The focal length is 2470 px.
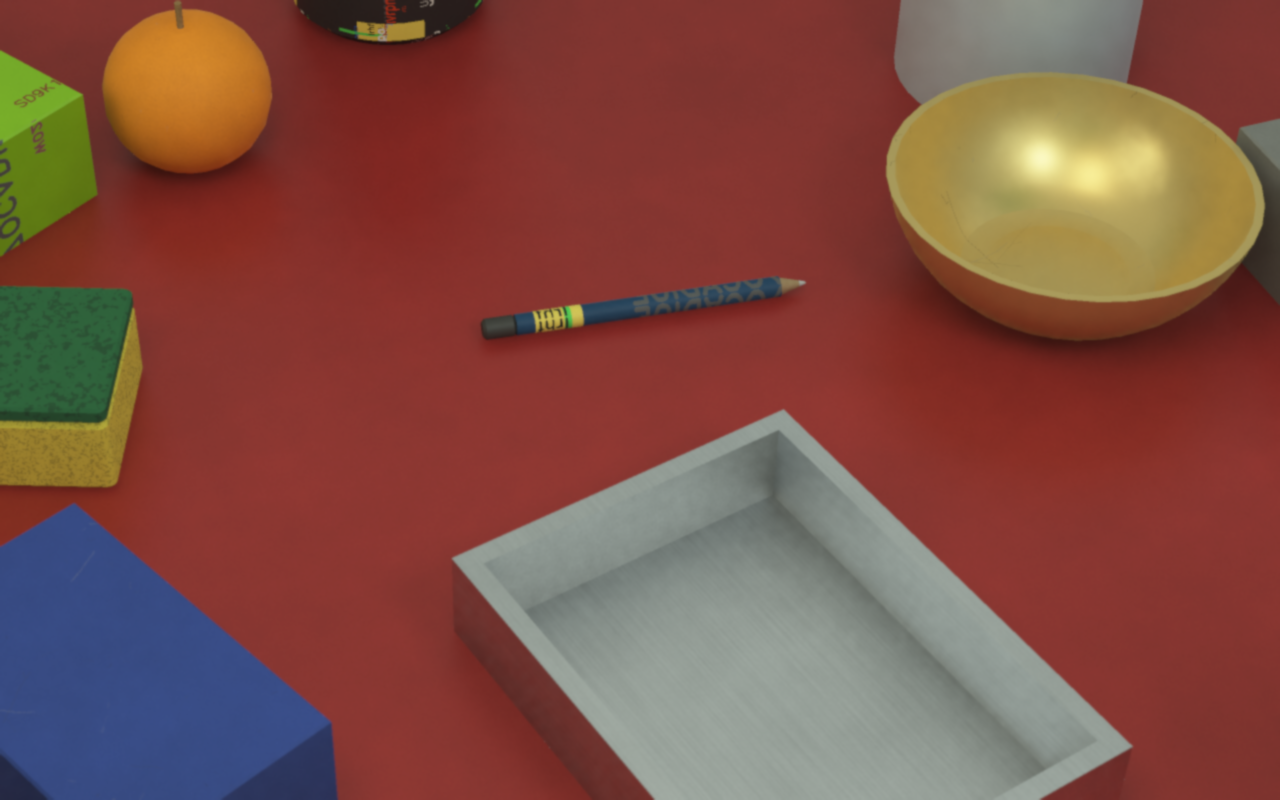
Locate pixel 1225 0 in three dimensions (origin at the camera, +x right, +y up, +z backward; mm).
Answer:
(241, 164, -1014)

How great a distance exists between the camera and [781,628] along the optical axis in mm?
745

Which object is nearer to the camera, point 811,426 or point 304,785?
point 304,785

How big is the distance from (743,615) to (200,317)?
8.96 inches

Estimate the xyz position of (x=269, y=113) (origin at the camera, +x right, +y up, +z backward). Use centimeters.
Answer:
(-14.0, 10.9, -93.6)

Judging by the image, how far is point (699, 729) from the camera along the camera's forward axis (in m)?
0.715

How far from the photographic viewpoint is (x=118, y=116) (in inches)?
34.61

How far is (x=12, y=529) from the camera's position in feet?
2.526

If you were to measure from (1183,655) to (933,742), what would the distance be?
88 millimetres

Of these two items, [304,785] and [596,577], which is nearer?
[304,785]

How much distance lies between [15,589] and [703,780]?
19.9 centimetres

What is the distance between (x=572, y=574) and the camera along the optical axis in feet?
2.463

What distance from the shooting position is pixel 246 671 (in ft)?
2.171

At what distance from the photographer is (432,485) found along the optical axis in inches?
31.11

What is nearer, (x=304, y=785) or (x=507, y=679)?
(x=304, y=785)

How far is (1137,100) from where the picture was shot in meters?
0.889

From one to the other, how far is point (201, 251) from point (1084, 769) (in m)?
0.375

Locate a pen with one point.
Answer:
(636,307)
